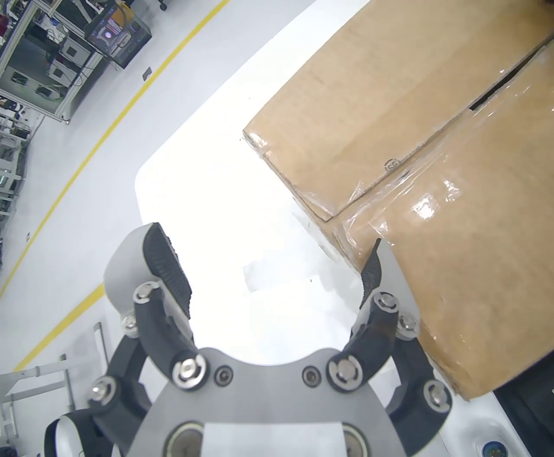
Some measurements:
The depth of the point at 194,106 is 1.450 m.
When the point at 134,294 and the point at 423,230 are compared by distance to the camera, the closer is the point at 134,294.
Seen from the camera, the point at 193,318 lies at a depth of 0.380 m.
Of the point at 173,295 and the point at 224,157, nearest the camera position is the point at 173,295.
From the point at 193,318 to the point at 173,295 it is 0.329 m.
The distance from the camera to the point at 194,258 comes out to 0.402 m.
